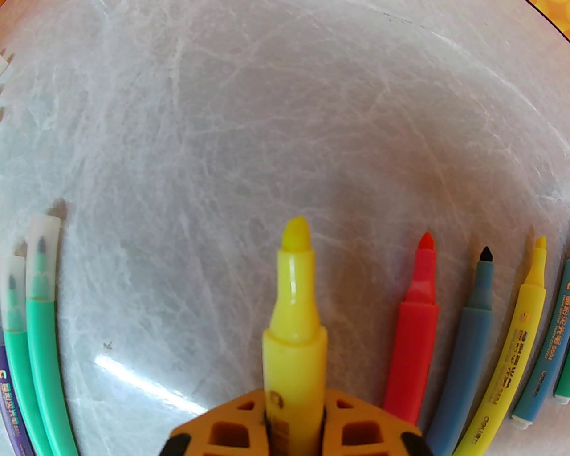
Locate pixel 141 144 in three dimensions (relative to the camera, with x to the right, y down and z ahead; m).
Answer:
(-0.059, -0.041, 0.106)

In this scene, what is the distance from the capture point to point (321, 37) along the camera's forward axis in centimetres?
11.7

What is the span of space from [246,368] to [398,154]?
4.03 inches

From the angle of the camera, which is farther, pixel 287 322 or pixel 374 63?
pixel 374 63

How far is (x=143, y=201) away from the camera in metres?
0.104

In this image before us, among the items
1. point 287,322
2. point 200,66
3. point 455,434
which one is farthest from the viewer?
point 200,66

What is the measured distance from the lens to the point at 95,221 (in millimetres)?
102

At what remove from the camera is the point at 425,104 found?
11.7 cm

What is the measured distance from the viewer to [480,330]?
0.313 ft

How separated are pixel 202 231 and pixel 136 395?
73 millimetres

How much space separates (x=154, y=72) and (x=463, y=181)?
149mm

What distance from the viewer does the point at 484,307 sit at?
9.8 cm

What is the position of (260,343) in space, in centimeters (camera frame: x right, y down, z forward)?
(-0.9, 3.5, 10.3)

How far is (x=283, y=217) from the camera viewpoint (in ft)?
0.352

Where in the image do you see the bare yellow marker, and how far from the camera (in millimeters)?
(293, 303), 66 millimeters

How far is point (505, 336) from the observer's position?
10.9 cm

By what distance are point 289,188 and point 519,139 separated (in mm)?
137
